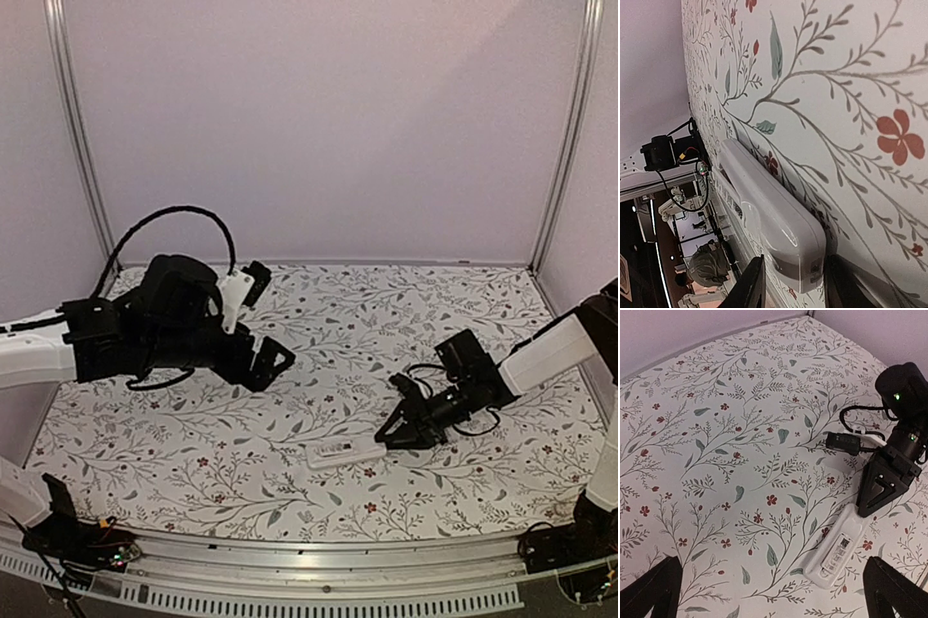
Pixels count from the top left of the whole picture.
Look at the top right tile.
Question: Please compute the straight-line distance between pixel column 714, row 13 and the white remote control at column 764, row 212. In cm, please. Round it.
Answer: That's roughly 18 centimetres.

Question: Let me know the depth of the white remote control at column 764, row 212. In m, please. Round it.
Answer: Approximately 0.10 metres.

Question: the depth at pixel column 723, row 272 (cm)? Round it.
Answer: It's 260 centimetres away.

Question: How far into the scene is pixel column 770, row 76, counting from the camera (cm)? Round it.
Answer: Close to 10 centimetres.

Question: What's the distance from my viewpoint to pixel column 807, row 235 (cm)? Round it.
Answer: Roughly 8 centimetres from the viewpoint.

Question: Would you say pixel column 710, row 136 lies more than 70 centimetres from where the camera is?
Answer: No

